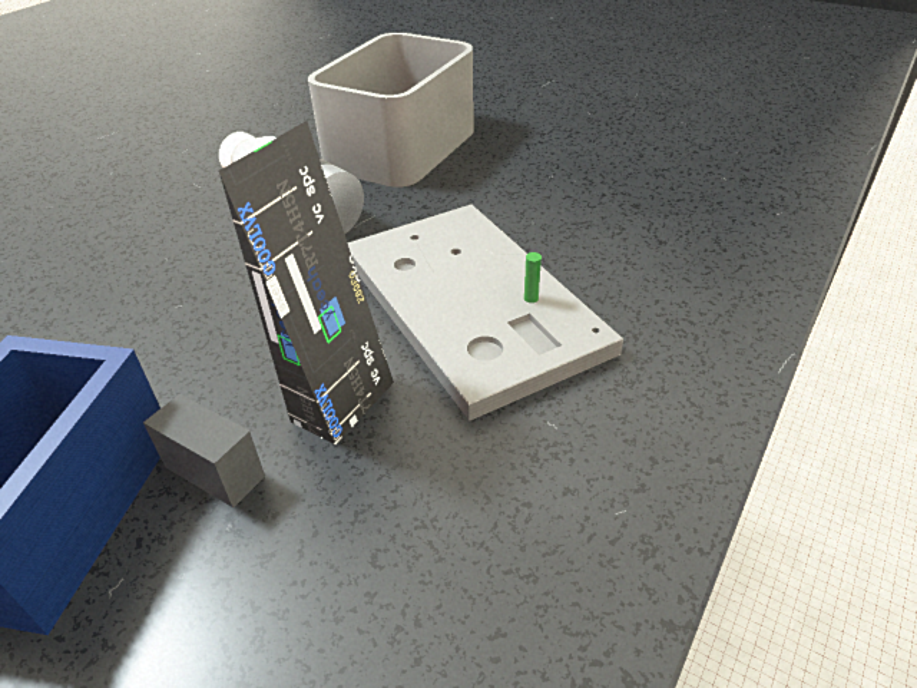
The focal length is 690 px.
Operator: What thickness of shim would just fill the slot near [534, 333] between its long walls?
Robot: Approximately 14 millimeters
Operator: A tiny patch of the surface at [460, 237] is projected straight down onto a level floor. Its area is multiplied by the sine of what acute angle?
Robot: Approximately 90°
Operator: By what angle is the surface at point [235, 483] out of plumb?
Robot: Approximately 0°
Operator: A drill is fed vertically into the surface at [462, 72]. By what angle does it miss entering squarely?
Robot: Approximately 90°
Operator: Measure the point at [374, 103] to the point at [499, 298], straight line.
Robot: Approximately 172 millimeters
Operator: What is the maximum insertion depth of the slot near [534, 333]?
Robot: Approximately 4 millimeters
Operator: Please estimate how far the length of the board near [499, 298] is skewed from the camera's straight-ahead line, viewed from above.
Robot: Approximately 28°
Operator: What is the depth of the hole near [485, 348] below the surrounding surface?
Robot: Approximately 4 millimeters
